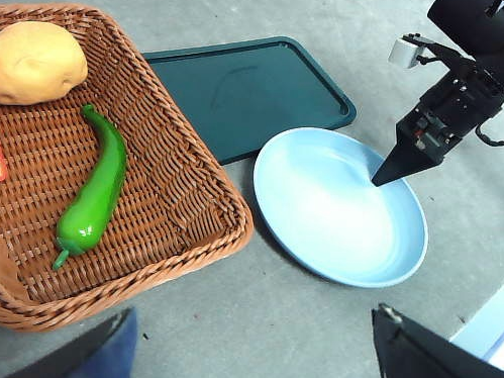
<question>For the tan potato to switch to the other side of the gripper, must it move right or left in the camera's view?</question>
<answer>right</answer>
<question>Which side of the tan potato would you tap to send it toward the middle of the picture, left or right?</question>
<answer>left</answer>
